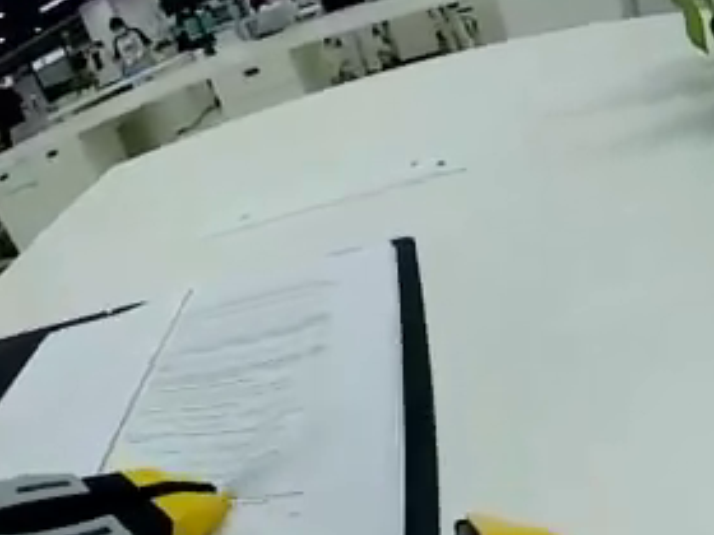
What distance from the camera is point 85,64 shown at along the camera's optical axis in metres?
5.000

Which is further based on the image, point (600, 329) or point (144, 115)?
point (144, 115)

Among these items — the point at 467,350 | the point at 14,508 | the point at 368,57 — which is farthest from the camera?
the point at 368,57

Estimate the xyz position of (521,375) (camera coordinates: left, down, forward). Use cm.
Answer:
(-9.3, 5.7, 28.5)

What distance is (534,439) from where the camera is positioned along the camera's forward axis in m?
0.247

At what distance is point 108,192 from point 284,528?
0.905m

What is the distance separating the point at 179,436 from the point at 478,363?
0.181 meters

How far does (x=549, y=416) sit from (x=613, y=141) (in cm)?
35.9

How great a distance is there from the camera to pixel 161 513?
0.677 ft

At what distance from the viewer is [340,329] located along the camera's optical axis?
351mm

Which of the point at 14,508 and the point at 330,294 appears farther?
the point at 330,294

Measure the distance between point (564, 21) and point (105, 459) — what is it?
2.863 metres

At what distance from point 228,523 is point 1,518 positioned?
10.8 cm

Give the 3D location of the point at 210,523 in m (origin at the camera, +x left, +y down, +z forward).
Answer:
(0.063, 0.121, 0.226)

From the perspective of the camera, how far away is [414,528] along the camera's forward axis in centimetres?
22.0

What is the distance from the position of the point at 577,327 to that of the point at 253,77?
7.369 ft

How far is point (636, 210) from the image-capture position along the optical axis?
0.386 meters

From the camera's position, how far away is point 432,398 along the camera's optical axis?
28.9 centimetres

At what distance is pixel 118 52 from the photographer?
512.1 cm

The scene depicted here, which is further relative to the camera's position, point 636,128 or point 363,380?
point 636,128

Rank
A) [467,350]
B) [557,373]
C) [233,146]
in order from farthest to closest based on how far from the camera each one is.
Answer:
[233,146] > [467,350] > [557,373]

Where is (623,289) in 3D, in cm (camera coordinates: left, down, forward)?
(-17.4, 1.1, 31.7)

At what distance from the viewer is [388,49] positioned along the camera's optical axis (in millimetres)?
4671
